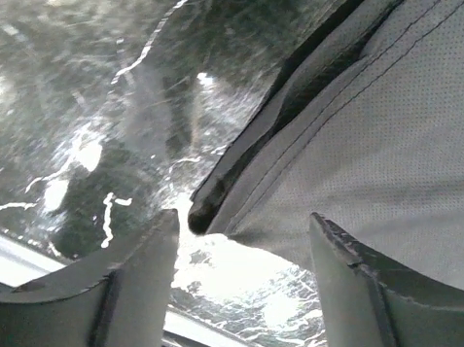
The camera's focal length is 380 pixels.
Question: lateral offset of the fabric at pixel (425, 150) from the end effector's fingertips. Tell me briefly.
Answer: Close to 7.2 centimetres to the right.

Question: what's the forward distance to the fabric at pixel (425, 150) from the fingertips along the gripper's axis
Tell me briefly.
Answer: 2.2 centimetres in the pointing direction.

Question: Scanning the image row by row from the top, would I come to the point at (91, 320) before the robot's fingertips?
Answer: No.

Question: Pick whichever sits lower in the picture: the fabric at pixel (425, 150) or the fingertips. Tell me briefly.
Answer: In the picture, the fingertips appear lower than the fabric at pixel (425, 150).

